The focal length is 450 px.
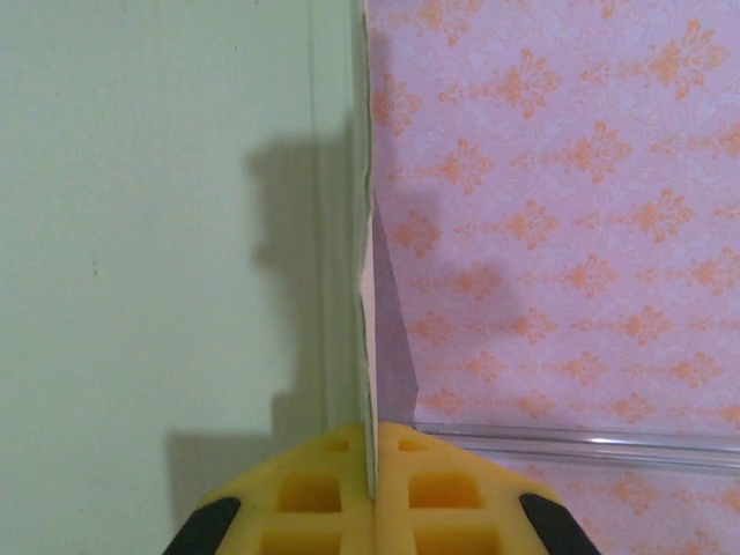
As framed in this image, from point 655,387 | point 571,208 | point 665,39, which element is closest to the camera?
point 665,39

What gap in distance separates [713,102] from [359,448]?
1.473 feet

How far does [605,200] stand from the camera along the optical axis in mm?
445

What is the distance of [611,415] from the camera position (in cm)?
60.9

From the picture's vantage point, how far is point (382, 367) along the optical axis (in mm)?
488

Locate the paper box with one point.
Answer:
(150, 231)

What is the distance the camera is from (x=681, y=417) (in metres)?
0.582

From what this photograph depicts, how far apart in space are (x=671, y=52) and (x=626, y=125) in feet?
0.205

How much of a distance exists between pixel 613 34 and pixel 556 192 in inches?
5.65

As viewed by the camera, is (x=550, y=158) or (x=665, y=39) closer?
(x=665, y=39)

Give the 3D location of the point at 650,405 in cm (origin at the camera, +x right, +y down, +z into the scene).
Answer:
(35.9, 17.1, 58.3)

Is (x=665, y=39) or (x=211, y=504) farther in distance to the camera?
(x=665, y=39)

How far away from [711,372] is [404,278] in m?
0.383

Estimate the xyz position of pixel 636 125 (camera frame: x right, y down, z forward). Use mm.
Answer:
(234, -132, 400)

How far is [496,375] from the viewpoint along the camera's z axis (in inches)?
24.21

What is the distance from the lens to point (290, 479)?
70 millimetres

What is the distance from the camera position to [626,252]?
18.57 inches

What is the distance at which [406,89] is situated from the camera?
1.392 feet
